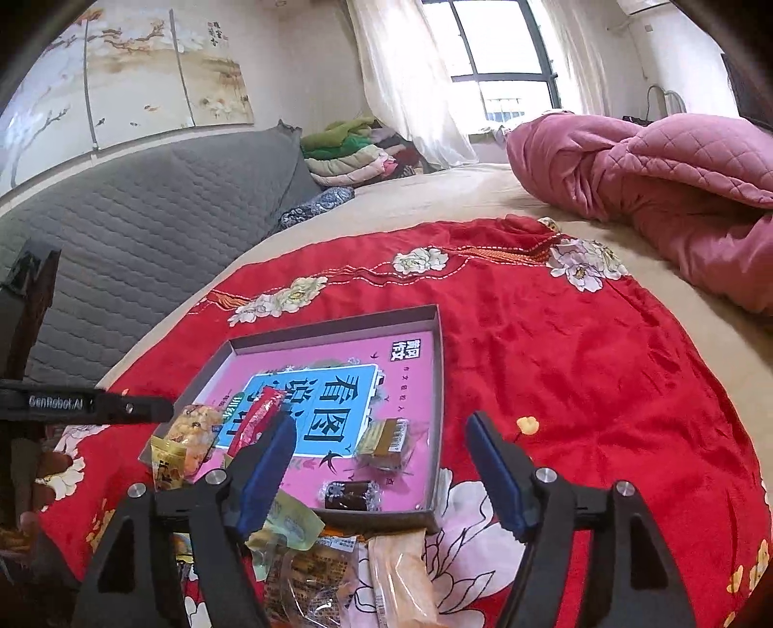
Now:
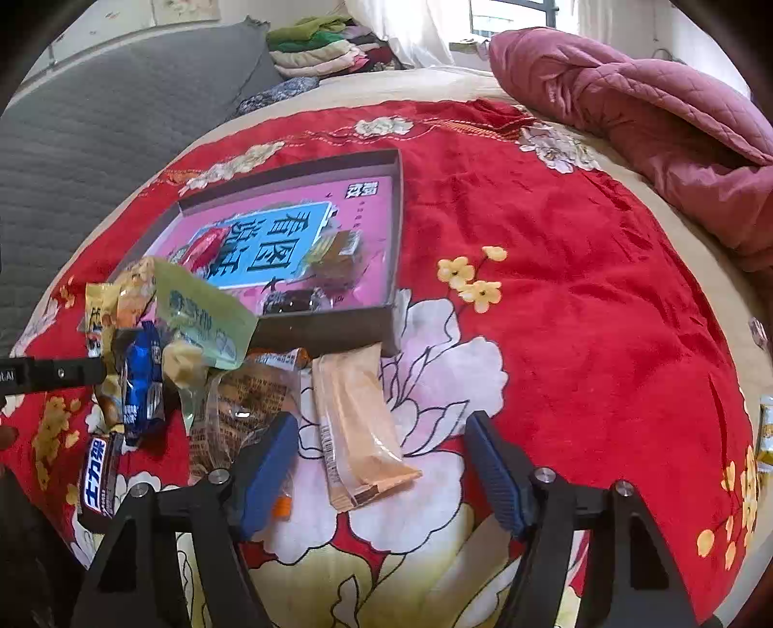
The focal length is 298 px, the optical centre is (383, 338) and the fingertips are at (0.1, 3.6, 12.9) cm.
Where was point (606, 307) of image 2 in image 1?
[634, 462]
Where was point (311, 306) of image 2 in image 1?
[366, 500]
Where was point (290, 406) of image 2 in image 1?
[350, 573]
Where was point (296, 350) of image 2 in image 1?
[355, 537]
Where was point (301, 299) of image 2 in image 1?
[358, 495]
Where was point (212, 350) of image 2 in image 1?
[282, 528]
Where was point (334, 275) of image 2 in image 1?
[385, 466]
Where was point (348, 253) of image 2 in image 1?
[396, 450]
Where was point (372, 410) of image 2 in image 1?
[416, 586]
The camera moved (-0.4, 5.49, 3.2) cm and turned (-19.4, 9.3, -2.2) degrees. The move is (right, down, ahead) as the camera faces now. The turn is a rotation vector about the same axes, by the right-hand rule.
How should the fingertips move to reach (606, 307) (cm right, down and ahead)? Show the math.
Same point in image 1: (634, 462)
Lens distortion: too large to triangulate
Depth ≈ 15.8 cm
Right of the camera ≈ 15.0 cm
Down from the camera ≈ -2.0 cm
From the fingertips = (right, down, depth) - fingertips = (15.0, -2.0, 15.8) - (0.1, 3.6, 12.9) = (14.9, -5.6, 2.9) cm
If I closed now, would that point be between the fingertips? no
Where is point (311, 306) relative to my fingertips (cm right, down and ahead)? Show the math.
Same point in image 1: (366, 500)
Lens distortion: too large to triangulate
Depth ≈ 14.4 cm
Right of the camera = (x - centre x) * depth / focal length = (311 - 383) * 14.4 / 298 = -3.5 cm
Down from the camera = (y - centre y) * depth / focal length = (306 - 338) * 14.4 / 298 = -1.5 cm
From the fingertips = (right, down, depth) - fingertips = (-3.5, -1.5, 14.4) - (0.1, 3.6, 12.9) = (-3.6, -5.1, 1.5) cm
If I closed now, would that point be between the fingertips? no
